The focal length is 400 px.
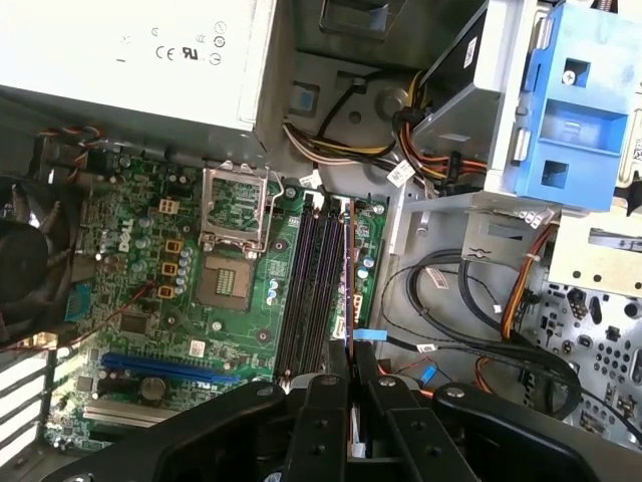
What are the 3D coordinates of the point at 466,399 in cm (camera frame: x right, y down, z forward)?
(3.9, 4.1, 10.6)

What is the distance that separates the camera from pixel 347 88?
32.2cm

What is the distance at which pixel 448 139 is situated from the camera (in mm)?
267

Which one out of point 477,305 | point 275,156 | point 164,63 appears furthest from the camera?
point 477,305

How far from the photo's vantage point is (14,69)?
0.550 feet

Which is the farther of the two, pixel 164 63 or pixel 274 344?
pixel 274 344

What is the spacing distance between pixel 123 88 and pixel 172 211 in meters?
0.14

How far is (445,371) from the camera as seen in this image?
336 millimetres

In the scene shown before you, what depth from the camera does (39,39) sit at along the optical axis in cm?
16.7

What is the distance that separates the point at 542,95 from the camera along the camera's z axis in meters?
0.17

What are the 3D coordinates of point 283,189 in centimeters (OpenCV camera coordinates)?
(-2.8, -4.2, 29.3)

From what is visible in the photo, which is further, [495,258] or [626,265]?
[495,258]

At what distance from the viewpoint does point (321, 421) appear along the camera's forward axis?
0.305 feet

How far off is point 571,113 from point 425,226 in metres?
0.15

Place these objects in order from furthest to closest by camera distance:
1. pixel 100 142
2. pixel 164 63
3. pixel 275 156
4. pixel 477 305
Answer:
1. pixel 477 305
2. pixel 100 142
3. pixel 275 156
4. pixel 164 63

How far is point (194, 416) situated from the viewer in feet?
0.32

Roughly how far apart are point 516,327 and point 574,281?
18.1 cm

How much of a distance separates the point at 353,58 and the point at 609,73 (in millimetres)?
195

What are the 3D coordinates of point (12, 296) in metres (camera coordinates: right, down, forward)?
(-0.170, 0.028, 0.216)

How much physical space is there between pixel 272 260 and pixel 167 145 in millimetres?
116

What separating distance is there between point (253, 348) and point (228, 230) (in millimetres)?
99

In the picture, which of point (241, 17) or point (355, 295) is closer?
point (241, 17)

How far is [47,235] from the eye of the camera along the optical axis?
0.23 m
